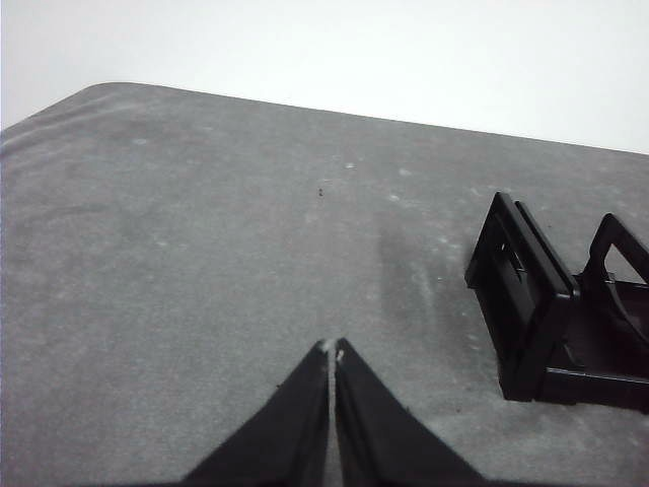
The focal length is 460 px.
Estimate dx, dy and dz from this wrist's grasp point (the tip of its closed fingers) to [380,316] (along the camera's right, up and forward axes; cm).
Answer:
(3.3, -2.0, 19.3)

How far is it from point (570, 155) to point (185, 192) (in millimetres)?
531

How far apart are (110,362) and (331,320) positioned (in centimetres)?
13.3

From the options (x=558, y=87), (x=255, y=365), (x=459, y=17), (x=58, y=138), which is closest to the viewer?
(x=255, y=365)

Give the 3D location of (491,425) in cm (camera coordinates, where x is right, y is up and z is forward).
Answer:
(8.7, -9.9, 25.2)

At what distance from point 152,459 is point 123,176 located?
12.08 inches

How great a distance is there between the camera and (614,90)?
64.7 centimetres

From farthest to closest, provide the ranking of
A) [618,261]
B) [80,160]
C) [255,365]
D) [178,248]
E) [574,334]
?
[80,160] > [618,261] > [178,248] > [574,334] > [255,365]

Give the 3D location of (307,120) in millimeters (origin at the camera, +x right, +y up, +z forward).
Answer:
(-34, 174, 648)

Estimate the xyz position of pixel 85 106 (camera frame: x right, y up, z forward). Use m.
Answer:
(-0.315, 0.176, 0.592)

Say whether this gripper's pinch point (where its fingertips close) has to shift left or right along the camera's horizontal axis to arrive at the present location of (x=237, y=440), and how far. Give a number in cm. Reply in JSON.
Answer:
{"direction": "left", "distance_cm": 1.7}

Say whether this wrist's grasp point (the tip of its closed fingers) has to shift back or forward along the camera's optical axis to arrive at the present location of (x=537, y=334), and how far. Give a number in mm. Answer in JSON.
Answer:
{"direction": "forward", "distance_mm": 122}

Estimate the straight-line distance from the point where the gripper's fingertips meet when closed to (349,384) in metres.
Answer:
0.027

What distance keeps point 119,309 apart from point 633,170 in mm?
660

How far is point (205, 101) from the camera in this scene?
0.664 m

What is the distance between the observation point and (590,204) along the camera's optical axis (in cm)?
52.3

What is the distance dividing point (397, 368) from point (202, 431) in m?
0.116

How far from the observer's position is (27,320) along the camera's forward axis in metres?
0.275

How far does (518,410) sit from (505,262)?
0.306ft

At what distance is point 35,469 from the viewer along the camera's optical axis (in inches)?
7.96

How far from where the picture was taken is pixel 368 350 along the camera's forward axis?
0.944 feet

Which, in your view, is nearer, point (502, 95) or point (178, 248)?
point (178, 248)

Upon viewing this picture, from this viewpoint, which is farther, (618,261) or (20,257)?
(618,261)

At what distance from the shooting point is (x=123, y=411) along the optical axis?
232mm

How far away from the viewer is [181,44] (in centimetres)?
65.3

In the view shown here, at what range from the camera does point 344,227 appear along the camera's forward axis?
1.351ft
